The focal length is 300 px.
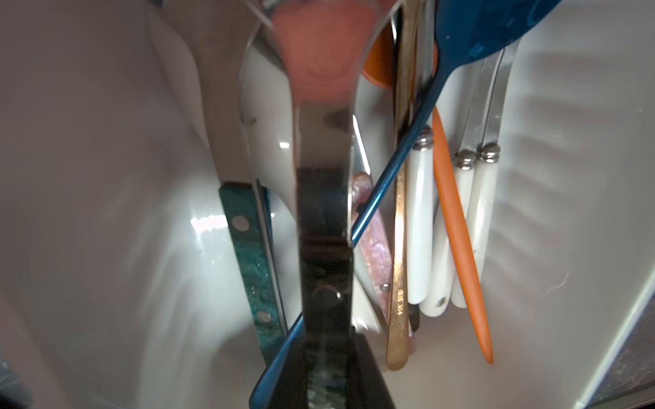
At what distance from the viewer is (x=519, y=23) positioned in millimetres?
83

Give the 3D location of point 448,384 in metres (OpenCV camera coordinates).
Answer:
(0.062, 0.086, 0.163)

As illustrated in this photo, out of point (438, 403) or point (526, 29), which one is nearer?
point (526, 29)

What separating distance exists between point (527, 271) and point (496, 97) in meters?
0.075

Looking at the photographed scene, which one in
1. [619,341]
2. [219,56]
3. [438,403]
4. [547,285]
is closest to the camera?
[219,56]

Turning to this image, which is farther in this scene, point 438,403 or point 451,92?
point 438,403

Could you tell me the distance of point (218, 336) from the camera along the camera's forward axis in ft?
0.493

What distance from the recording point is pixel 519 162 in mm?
128

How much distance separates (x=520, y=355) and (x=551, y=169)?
0.085 m

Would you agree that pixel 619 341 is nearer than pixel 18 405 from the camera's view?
Yes

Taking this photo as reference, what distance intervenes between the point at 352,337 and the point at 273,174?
0.171 feet

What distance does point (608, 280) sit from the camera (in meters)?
0.107

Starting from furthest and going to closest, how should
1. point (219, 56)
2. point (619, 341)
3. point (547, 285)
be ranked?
point (547, 285)
point (619, 341)
point (219, 56)

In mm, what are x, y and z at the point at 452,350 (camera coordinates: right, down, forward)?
(67, 73, 169)

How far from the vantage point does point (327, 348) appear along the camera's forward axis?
81 millimetres

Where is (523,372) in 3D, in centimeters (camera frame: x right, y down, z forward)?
(9.1, 7.3, 14.7)

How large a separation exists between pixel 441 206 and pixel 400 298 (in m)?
0.045

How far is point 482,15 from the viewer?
80mm

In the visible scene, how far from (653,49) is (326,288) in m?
0.111

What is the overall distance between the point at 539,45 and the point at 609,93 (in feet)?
0.095

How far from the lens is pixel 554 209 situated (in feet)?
0.395

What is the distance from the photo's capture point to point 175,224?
0.373ft

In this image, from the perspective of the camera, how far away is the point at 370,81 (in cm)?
10.3
